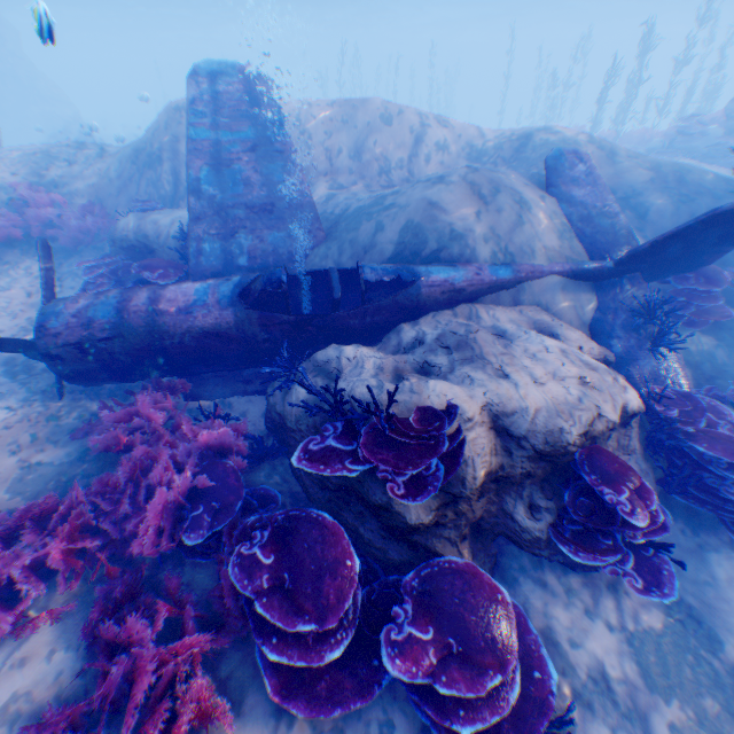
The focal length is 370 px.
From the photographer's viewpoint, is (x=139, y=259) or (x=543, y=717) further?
(x=139, y=259)

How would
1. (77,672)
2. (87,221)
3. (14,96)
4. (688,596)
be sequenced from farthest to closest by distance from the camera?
(14,96), (87,221), (688,596), (77,672)

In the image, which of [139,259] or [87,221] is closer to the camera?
[139,259]

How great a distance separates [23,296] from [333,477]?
930cm

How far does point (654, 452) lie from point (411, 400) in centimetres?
356

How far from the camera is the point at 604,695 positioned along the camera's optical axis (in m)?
3.62

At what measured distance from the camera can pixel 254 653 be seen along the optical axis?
3453 mm

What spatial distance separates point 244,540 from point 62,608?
1.78 m

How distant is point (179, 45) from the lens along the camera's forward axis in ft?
225

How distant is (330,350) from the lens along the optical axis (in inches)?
196

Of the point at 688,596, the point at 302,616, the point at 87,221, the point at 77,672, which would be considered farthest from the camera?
the point at 87,221

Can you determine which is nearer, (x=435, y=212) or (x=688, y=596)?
(x=688, y=596)

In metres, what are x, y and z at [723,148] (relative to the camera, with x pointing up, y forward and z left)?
(9.15, 15.38, -14.92)

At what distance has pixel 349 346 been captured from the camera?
4961mm

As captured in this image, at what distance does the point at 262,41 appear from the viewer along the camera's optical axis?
65.4m

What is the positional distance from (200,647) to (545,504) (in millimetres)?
3467

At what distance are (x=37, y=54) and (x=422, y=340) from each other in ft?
407

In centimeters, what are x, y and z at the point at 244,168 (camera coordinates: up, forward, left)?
(407, 751, 250)

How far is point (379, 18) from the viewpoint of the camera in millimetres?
48844

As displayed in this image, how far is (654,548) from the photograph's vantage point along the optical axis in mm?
3863

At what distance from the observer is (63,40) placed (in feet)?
209

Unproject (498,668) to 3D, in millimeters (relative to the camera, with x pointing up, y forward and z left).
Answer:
(-2445, 2980, -1066)

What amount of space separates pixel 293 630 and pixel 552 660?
281 centimetres
